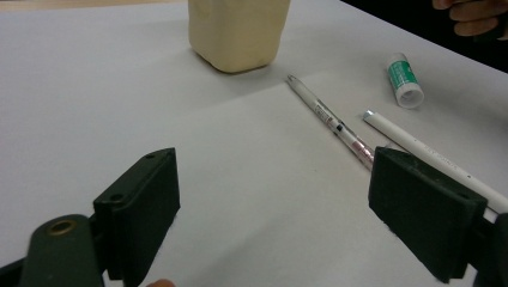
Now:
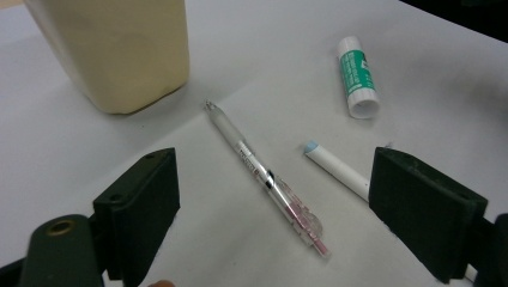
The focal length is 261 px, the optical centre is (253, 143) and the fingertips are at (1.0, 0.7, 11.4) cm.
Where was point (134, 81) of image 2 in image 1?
[247, 46]
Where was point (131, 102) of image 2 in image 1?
[238, 63]
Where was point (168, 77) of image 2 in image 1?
[266, 51]
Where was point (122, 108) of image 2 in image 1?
[231, 66]
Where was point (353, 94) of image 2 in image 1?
[401, 87]
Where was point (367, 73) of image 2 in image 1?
[412, 74]
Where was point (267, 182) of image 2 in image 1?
[338, 126]
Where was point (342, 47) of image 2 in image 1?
[391, 59]
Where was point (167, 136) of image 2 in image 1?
[258, 92]
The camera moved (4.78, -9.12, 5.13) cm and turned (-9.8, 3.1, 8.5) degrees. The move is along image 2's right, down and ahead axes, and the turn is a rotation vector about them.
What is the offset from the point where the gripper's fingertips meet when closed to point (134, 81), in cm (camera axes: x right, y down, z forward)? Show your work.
In image 1: (247, 46)
Lens distortion: small
With the camera's turn undone = (247, 46) rotated by (9.8, -3.1, -8.5) degrees = (213, -6)
Disparity in y = -6 - 81 = -87 px
Pixels from centre = -6 - 143 = -149 px
Depth = (focal length * move down - pixels from centre * move ahead) / disparity = (261 * (-9.12) - (-149) * 5.13) / (-87) = (-2380.32 - (-764.37)) / (-87) = -1615.95 / (-87) = 18.6 cm
Right of the camera = (x - centre x) * depth / focal length = (134 - 253) * 18.6 / 261 = -8.5 cm
Down from the camera = (y - centre y) * depth / focal length = (81 - 143) * 18.6 / 261 = -4.4 cm
Offset = (right, down, depth) - fingertips = (-8.5, -4.4, 18.6) - (1.0, 0.7, 11.4) = (-9.5, -5.1, 7.2) cm
Between the fingers? no
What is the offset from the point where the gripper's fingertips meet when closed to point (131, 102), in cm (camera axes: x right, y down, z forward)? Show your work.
In image 1: (238, 63)
Lens distortion: small
With the camera's turn undone = (238, 63) rotated by (9.8, -3.1, -8.5) degrees = (206, 15)
Disparity in y = 15 - 102 = -87 px
Pixels from centre = 15 - 143 = -128 px
Depth = (focal length * move down - pixels from centre * move ahead) / disparity = (261 * (-9.12) - (-128) * 5.13) / (-87) = (-2380.32 - (-656.64)) / (-87) = -1723.68 / (-87) = 19.8 cm
Right of the camera: about -9.4 cm
Down from the camera: about -3.2 cm
Offset = (right, down, depth) - fingertips = (-9.4, -3.2, 19.8) - (1.0, 0.7, 11.4) = (-10.4, -3.9, 8.4) cm
Between the fingers? no
